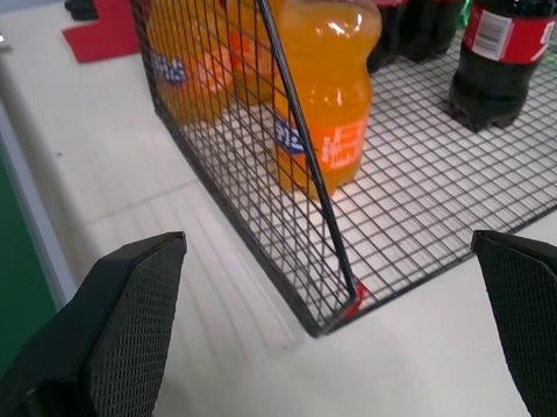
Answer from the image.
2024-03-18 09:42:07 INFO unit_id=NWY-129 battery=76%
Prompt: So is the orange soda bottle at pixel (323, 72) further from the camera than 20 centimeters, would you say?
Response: Yes

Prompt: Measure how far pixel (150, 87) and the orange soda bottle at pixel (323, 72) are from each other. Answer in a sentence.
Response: The distance is about 19.0 centimeters.

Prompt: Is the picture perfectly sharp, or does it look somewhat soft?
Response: It looks somewhat soft and slightly blurry.

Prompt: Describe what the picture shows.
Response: Two dark gripper fingers are in front of a black wire mesh basket holding bottles of orange and dark drinks on a white surface.

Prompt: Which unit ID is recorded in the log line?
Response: NWY-129

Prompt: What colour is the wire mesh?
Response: Black

